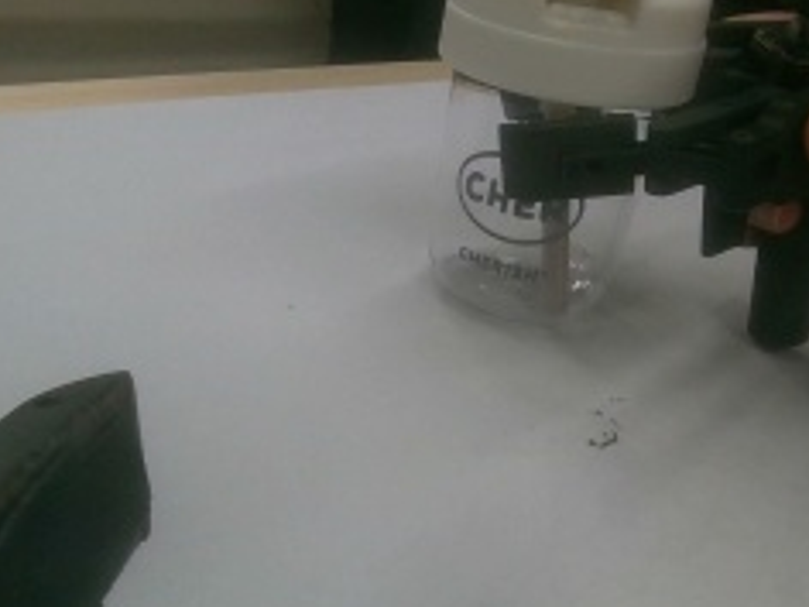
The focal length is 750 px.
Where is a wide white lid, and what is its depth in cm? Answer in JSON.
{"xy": [611, 53], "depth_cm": 20.9}
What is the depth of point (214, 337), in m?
0.240
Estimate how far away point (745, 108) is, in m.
0.213
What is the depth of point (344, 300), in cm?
27.1
